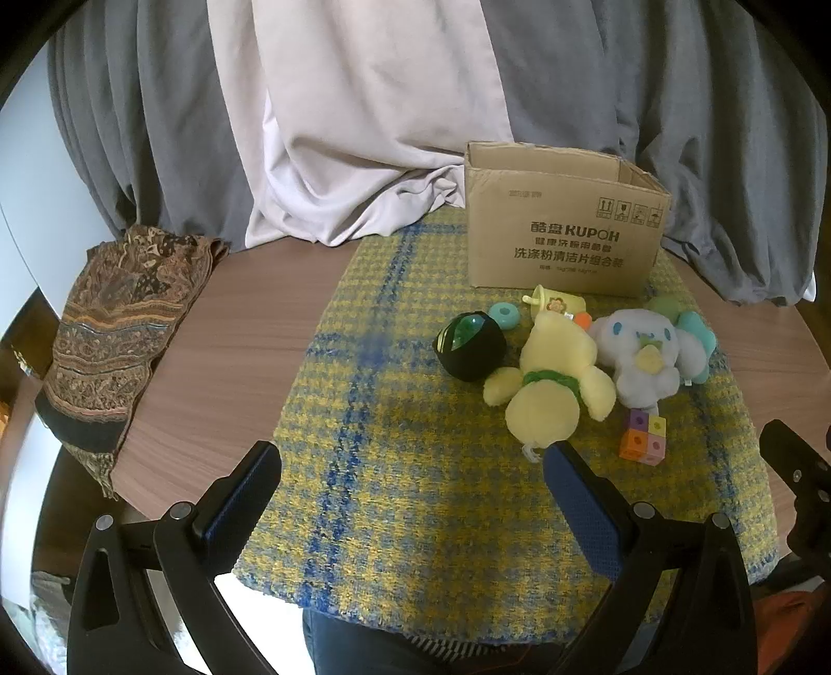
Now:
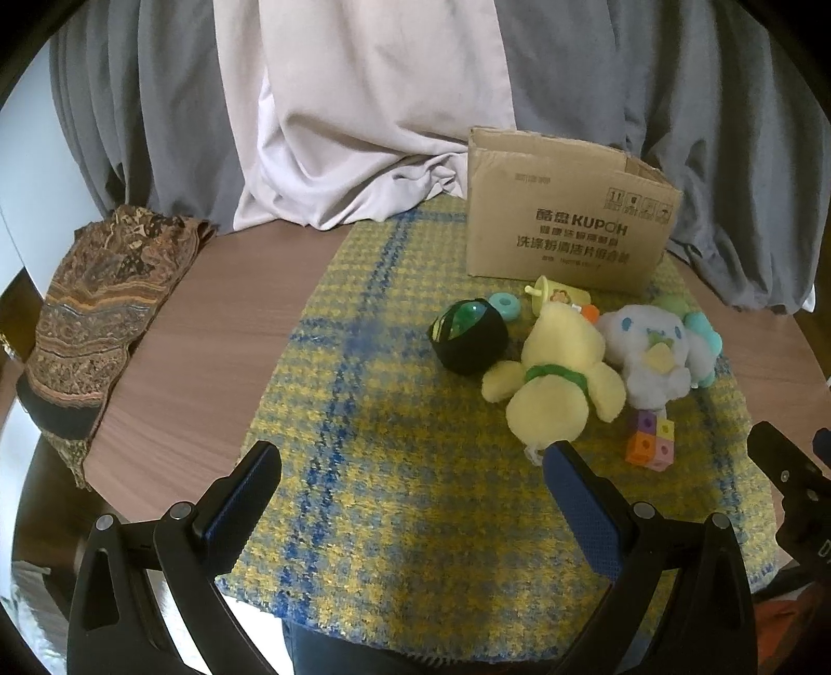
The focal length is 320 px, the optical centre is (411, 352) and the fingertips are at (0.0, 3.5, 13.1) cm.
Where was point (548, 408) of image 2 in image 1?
[543, 410]
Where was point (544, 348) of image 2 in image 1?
[539, 355]
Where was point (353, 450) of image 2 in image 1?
[369, 454]
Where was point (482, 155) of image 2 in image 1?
[476, 175]
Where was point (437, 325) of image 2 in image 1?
[440, 337]
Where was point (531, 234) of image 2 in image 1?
[527, 246]
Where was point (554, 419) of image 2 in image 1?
[548, 420]
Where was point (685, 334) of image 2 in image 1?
[676, 334]
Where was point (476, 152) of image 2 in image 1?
[471, 172]
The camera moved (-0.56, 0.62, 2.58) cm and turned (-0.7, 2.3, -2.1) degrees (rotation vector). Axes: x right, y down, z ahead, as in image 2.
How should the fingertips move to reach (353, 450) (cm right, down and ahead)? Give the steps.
Same point in image 1: (369, 454)
Lens distortion: small
Without the rotation = (369, 454) rotated by (0.7, -2.3, 2.1) degrees = (352, 448)
Shift in y = 448 - 450 = -2 px, too small to triangulate
Estimated depth ≈ 23.4 cm
Right of the camera ≈ -4.4 cm
Down from the camera ≈ 7.6 cm
Offset = (right, down, depth) - fingertips = (-4.4, 7.6, 23.4) - (0.0, 3.5, 13.1) = (-4.4, 4.1, 10.3) cm
Between the fingers? no
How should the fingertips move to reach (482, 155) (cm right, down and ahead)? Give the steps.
Same point in image 1: (476, 175)
Lens distortion: too large to triangulate
Estimated depth ≈ 24.7 cm
Right of the camera ≈ 6.5 cm
Down from the camera ≈ -17.9 cm
Offset = (right, down, depth) - fingertips = (6.5, -17.9, 24.7) - (0.0, 3.5, 13.1) = (6.5, -21.4, 11.6) cm
Between the fingers? no
